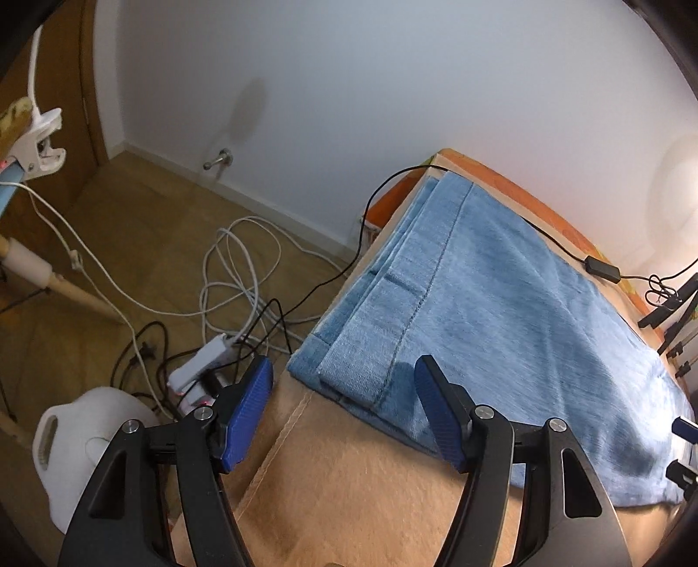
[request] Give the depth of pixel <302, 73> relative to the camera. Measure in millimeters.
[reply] Approximately 335 millimeters.
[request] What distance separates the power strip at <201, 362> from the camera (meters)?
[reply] Approximately 0.320 meters.
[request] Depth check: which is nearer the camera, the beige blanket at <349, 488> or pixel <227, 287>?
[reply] The beige blanket at <349, 488>.
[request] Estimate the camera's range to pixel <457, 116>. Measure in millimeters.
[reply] Approximately 301 millimeters.
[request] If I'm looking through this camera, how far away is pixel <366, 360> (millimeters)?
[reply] Approximately 105 millimeters.
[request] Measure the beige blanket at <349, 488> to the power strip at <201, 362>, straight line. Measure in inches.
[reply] Approximately 12.3 inches.
